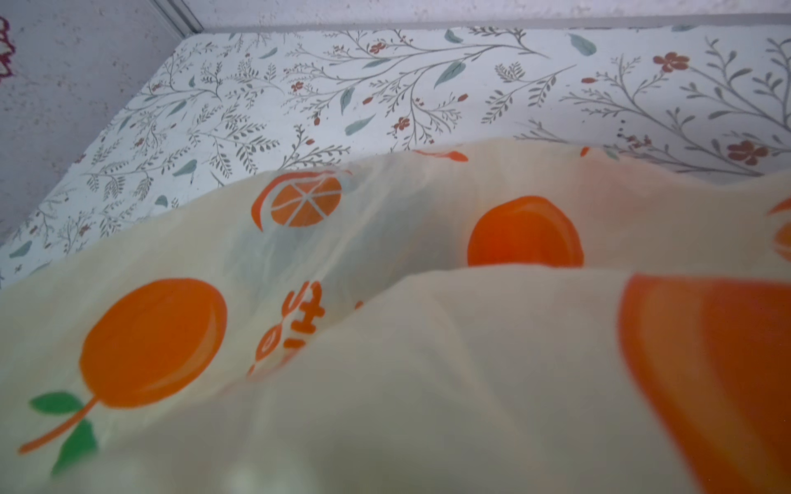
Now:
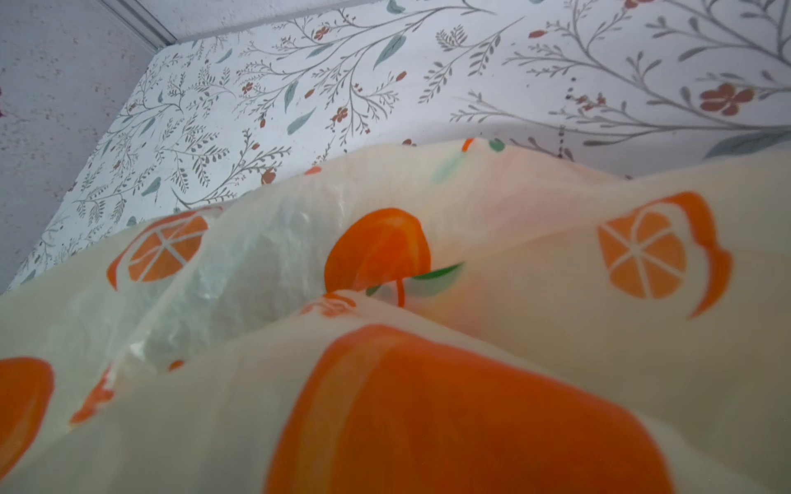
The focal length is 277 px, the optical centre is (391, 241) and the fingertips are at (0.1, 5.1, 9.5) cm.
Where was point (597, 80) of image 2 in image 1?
[643, 125]
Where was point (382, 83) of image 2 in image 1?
[443, 101]
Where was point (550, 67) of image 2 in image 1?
[602, 109]
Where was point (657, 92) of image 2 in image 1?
[693, 141]
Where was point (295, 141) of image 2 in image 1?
[354, 142]
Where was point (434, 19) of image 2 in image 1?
[491, 53]
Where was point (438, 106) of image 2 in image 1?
[501, 128]
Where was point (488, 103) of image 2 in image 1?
[548, 131]
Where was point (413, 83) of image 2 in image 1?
[475, 105]
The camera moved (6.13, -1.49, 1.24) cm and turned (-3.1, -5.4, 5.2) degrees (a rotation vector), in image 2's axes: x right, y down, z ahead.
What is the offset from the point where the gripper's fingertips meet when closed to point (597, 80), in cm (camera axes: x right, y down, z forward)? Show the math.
Same point in image 1: (643, 125)
Lens distortion: small
With the camera's turn undone = (643, 125) rotated by (3.1, 5.4, -5.2) degrees = (690, 68)
Shift in x = 690 - 597 = 93 px
Pixels from centre = 690 - 391 = 299 px
Depth = (focal length * move right - pixels from centre * move ahead) / shift = (277 * 6.13 - 299 * 1.24) / 93 = (1698.01 - 370.76) / 93 = 1327.25 / 93 = 14.3 cm
Right of the camera: about 10.7 cm
Down from the camera: about -7.8 cm
Offset = (right, down, depth) - fingertips = (10.7, -7.8, 14.3) - (0.1, 5.1, 9.5) = (10.6, -12.9, 4.8) cm
If I closed now, would that point be between the fingertips? no
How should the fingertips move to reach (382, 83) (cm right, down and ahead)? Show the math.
Same point in image 1: (443, 101)
Lens distortion: small
With the camera's turn undone = (443, 101) rotated by (3.1, 5.4, -5.2) degrees = (458, 73)
Shift in x = 458 - 382 = 76 px
Pixels from centre = 458 - 391 = 67 px
Depth = (focal length * move right - pixels from centre * move ahead) / shift = (277 * 6.13 - 67 * 1.24) / 76 = (1698.01 - 83.08) / 76 = 1614.93 / 76 = 21.2 cm
Right of the camera: about -0.8 cm
Down from the camera: about -11.3 cm
Offset = (right, down, depth) - fingertips = (-0.8, -11.3, 21.2) - (0.1, 5.1, 9.5) = (-0.9, -16.4, 11.7) cm
If I closed now, would that point be between the fingertips? no
